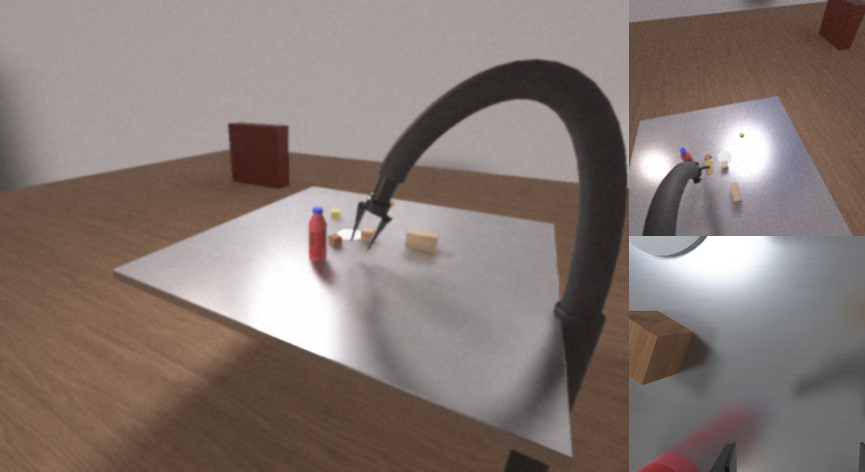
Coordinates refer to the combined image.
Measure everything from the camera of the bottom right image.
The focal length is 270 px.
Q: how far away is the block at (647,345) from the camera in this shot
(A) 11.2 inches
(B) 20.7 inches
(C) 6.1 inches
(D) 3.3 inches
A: C
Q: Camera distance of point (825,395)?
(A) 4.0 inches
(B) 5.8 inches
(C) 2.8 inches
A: B
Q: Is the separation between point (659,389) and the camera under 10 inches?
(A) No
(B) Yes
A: B
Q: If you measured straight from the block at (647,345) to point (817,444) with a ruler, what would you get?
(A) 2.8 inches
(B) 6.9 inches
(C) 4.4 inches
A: C
